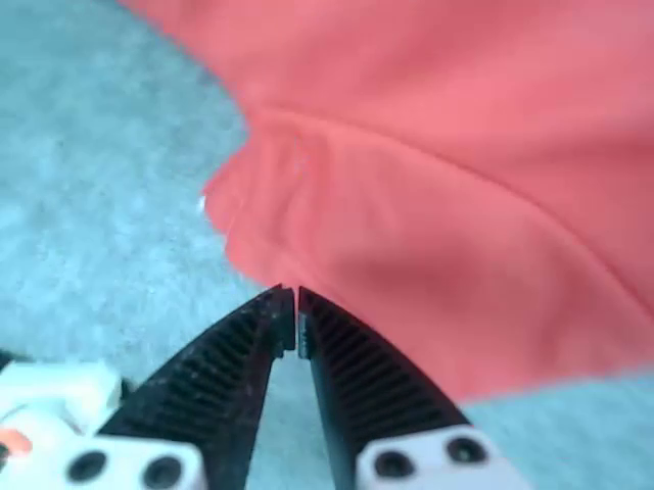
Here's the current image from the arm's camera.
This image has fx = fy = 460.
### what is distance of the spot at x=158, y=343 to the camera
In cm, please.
18 cm

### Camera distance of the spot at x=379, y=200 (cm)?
13 cm

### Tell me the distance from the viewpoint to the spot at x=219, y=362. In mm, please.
100 mm

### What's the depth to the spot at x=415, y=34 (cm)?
11 cm

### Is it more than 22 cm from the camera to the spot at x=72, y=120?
Nope

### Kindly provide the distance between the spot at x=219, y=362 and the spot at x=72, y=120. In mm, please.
85 mm

